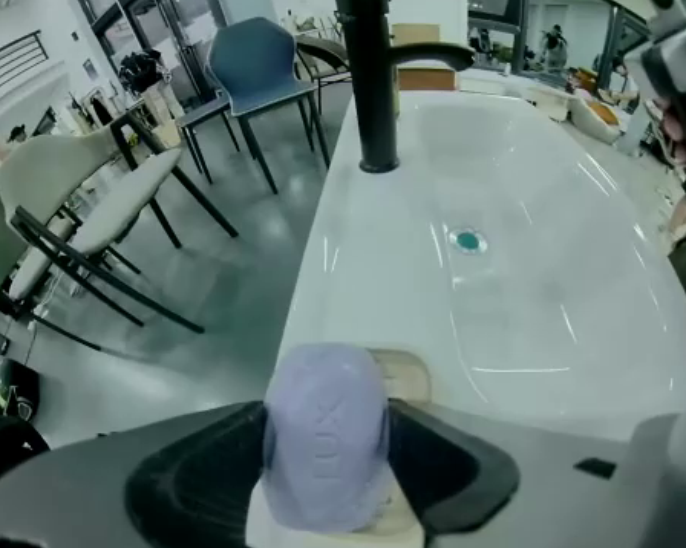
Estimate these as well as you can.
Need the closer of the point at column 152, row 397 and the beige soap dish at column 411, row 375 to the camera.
The beige soap dish at column 411, row 375.

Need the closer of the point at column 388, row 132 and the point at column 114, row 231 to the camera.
The point at column 388, row 132.

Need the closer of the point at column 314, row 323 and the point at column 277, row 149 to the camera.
The point at column 314, row 323.

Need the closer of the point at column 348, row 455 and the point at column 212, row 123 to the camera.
The point at column 348, row 455.

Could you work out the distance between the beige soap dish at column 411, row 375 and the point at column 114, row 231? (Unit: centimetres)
64.0 centimetres.

